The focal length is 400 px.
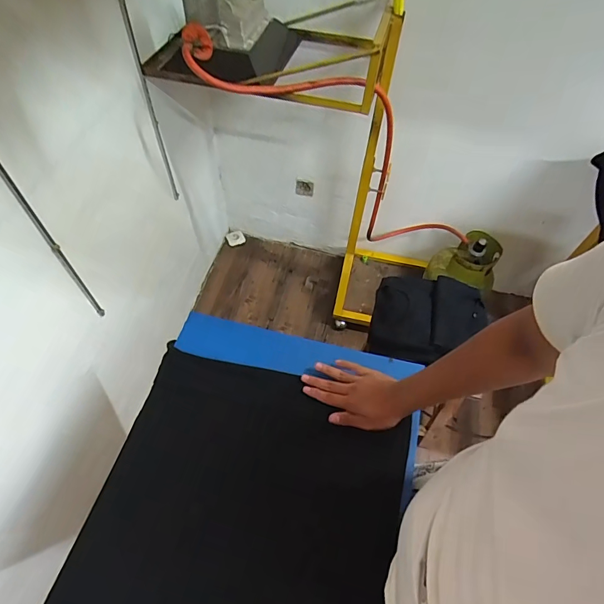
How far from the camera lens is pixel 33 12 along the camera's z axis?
28.46 inches

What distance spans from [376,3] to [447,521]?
1.261m

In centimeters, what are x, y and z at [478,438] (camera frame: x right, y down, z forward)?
(68.7, 53.2, 150.4)

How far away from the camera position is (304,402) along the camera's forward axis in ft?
2.311

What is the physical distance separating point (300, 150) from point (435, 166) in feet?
1.687

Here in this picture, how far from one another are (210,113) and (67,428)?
1.154 metres

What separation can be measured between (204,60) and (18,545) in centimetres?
125.7

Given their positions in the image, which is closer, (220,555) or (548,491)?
(548,491)

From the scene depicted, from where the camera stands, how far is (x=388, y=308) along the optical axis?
3.663ft

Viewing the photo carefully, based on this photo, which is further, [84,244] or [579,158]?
[579,158]

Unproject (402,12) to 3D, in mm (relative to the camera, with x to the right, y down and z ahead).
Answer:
(234, -671, 974)

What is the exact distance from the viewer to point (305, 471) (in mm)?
623

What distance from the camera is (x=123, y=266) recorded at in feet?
4.158

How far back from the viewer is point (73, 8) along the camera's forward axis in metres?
0.811

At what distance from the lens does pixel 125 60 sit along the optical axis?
1008mm

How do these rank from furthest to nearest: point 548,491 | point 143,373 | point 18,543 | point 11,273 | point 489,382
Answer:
point 143,373
point 18,543
point 11,273
point 489,382
point 548,491

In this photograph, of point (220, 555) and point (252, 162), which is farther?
point (252, 162)

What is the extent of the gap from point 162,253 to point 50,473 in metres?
0.757

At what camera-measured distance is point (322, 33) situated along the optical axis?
121.5cm

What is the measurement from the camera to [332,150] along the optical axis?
4.948 feet

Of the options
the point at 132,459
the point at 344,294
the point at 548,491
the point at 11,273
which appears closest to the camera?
the point at 548,491

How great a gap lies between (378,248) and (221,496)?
1421 mm

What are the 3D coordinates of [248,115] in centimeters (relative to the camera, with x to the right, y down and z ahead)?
(-19.5, -67.5, 149.9)
